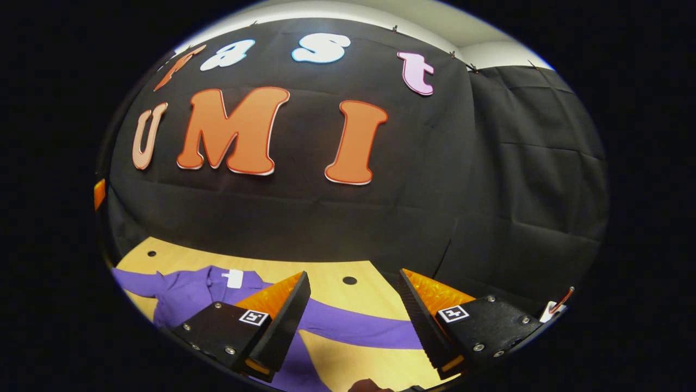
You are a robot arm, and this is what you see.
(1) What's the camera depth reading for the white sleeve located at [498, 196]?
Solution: This photo doesn't show any white sleeve.
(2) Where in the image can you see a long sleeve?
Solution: [358, 326]
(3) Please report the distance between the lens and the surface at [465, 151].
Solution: ~24.3 inches
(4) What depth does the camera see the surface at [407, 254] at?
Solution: ~28.6 inches
